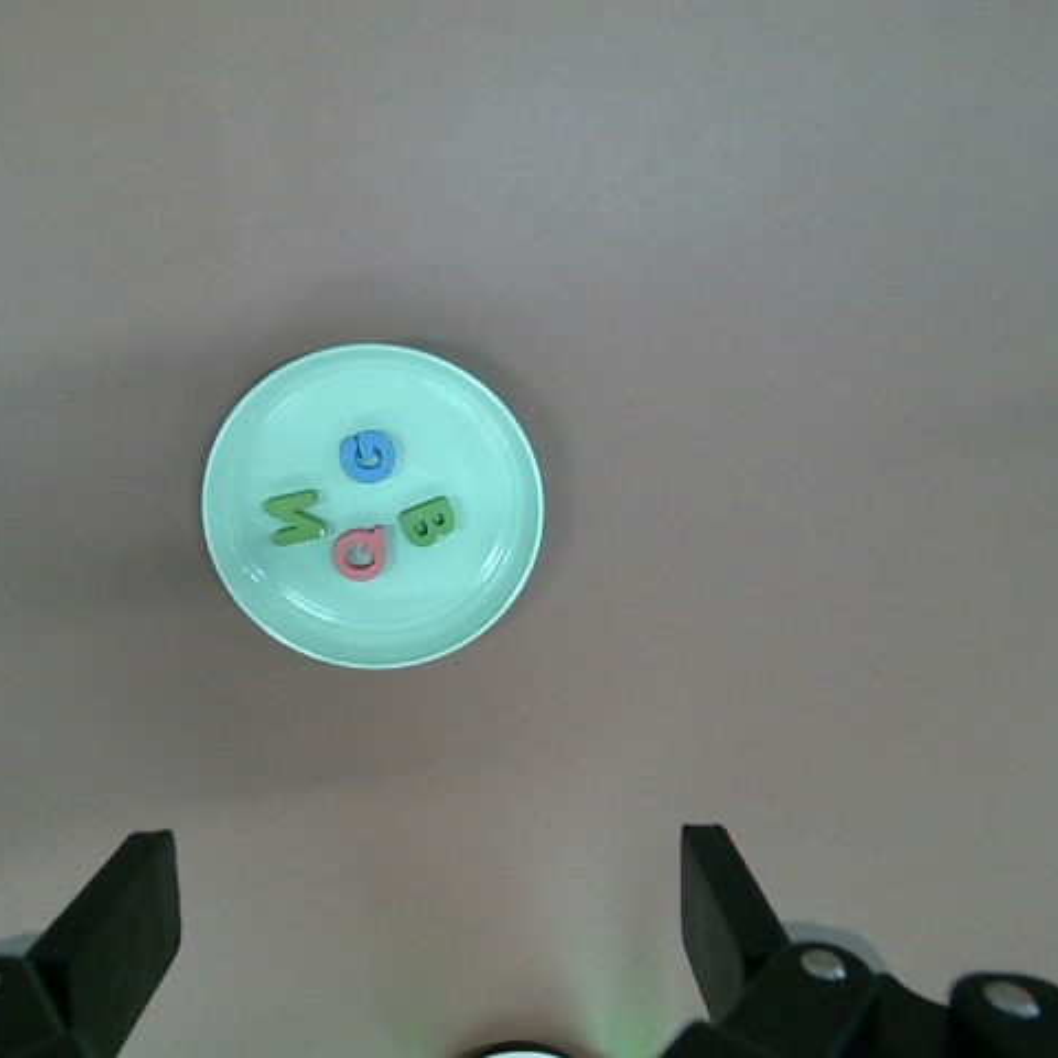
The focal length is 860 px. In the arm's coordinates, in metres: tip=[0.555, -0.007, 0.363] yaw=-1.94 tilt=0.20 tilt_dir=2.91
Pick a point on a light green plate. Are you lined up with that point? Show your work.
Light green plate: pixel (463, 450)
Going straight down, the gripper lands at: (443, 445)
Error right in the picture ≈ 0.012 m
Error up in the picture ≈ -0.003 m
Picture right, in the arm's axes = (cos(yaw), sin(yaw)) = (cos(-1.94), sin(-1.94)) = (-0.361, -0.933)
Picture up, in the arm's axes = (-sin(yaw), cos(yaw)) = (0.933, -0.361)
Move = error right · picture right + error up · picture up = 0.012 · (-0.361, -0.933) + (-0.003) · (0.933, -0.361) = (-0.007, -0.010) m
New position = tip + move = (0.555, -0.007) + (-0.007, -0.010) = (0.548, -0.017) m
Distance to move = √((-0.007)² + (-0.010)²) = 0.012 m
Lined up (within 0.02 m)? 0.012 < 0.02, so yes
